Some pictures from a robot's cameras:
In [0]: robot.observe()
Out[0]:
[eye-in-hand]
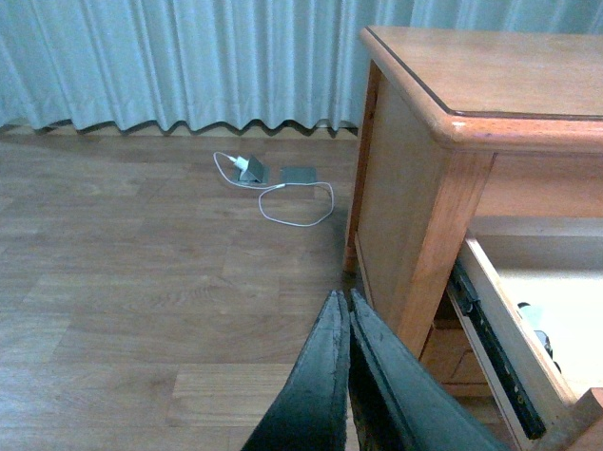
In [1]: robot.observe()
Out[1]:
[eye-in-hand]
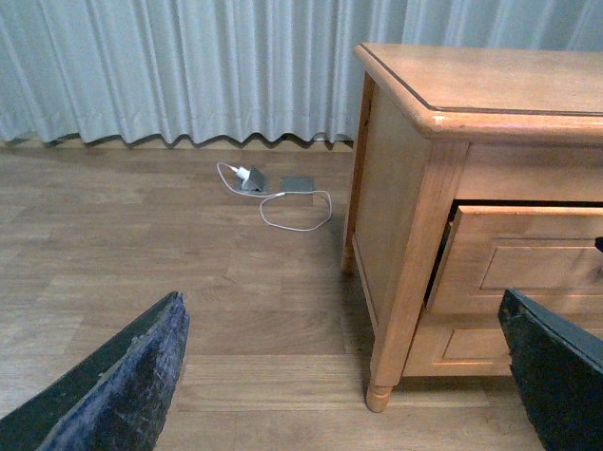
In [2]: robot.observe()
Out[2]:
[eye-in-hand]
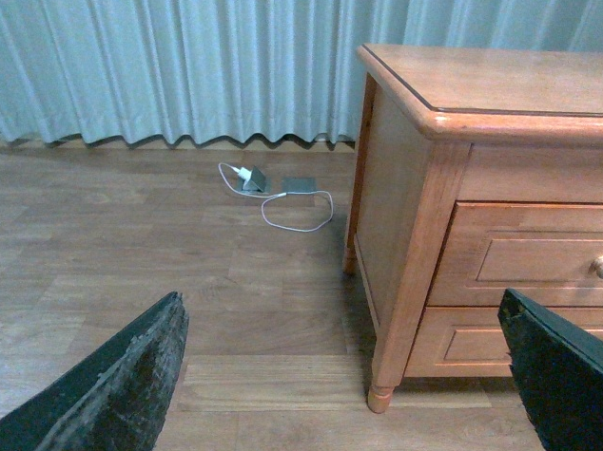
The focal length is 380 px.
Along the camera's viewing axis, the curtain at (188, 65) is 144 centimetres out.
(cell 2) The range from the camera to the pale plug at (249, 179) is 133 centimetres.
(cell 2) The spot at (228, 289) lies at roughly 90 centimetres from the camera.
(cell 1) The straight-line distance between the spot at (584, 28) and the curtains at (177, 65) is 149 centimetres.
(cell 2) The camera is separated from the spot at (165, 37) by 139 centimetres.
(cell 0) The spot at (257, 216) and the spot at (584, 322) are 84 centimetres apart.
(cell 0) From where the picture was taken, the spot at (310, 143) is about 155 centimetres away.
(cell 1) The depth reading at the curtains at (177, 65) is 145 centimetres.
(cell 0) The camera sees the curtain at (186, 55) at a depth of 139 centimetres.
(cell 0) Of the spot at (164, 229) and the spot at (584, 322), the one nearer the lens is the spot at (584, 322).
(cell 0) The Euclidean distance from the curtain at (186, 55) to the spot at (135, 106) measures 30 centimetres.
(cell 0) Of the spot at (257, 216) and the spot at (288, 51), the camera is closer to the spot at (257, 216).
